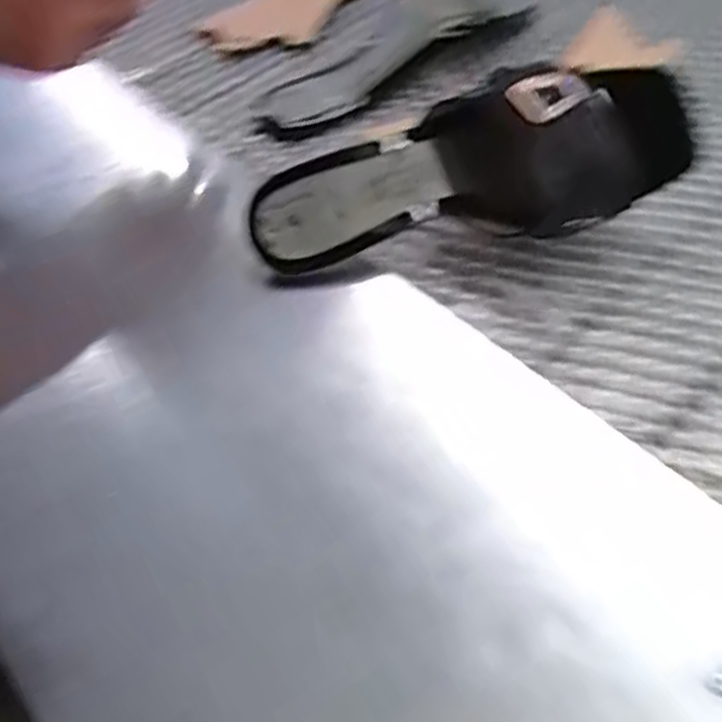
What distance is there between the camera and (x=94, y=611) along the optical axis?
0.310 m

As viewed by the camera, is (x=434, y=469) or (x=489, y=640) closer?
(x=489, y=640)

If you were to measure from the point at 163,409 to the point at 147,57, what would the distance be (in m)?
0.338

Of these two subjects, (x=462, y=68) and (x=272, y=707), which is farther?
(x=462, y=68)

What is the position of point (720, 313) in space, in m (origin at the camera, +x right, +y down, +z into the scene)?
(0.187, -0.025, 0.390)

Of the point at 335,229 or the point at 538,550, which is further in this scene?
the point at 335,229

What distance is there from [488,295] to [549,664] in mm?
203

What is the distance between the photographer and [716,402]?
0.358 metres

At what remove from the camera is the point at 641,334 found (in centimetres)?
38.2

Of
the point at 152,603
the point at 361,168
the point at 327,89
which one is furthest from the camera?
the point at 327,89

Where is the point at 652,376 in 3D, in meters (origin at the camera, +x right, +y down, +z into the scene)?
(0.143, 0.008, 0.366)

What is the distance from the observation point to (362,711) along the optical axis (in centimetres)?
27.8

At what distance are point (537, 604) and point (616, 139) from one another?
0.226 meters

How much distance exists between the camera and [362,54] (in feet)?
1.763

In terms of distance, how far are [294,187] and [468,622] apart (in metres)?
0.233

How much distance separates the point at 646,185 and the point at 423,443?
0.624 ft

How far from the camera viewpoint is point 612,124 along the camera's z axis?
0.363 meters

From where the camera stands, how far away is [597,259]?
41.9cm

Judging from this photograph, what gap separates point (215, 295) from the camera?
1.409 ft

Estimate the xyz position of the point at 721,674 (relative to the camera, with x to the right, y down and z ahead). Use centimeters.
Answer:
(12.9, 11.2, 26.8)

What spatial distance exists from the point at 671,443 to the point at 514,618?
123mm

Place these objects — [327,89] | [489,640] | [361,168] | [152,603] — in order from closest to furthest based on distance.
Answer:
[489,640] < [152,603] < [361,168] < [327,89]

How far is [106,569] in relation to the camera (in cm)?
32.2
